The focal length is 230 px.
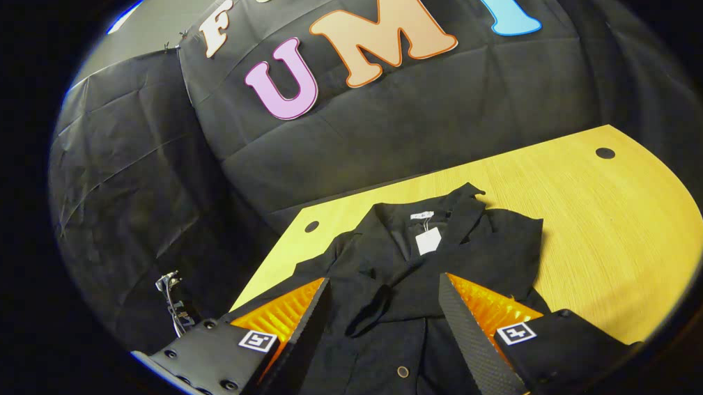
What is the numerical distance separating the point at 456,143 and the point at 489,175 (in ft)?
0.598

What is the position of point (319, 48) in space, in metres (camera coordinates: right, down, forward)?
(-0.113, -0.517, 0.563)

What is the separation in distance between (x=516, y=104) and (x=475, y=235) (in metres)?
0.468

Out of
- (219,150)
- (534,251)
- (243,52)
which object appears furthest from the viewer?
(219,150)

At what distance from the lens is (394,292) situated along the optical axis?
305mm

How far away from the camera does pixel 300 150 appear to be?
0.798 meters

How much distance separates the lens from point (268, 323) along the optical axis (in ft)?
0.289

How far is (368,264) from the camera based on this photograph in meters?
0.389

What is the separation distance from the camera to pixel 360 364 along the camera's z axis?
22.9 cm

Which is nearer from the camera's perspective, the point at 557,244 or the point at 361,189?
the point at 557,244

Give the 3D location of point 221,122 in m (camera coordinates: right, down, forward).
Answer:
(-0.594, -0.382, 0.863)

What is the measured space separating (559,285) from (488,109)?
531 millimetres

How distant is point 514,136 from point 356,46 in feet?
1.760

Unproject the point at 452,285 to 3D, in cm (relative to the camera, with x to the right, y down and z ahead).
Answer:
(5.9, 5.9, 11.7)

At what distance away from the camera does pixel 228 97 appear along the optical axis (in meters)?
0.777

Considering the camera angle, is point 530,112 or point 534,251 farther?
point 530,112

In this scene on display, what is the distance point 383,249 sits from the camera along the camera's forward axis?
403mm

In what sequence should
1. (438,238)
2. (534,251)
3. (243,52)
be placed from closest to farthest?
(534,251) < (438,238) < (243,52)

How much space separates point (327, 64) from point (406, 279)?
0.676m

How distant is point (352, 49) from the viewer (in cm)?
53.6

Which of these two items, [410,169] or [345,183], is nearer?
[410,169]

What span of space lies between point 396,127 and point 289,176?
1.538 ft

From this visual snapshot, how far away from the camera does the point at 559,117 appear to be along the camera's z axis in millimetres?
409
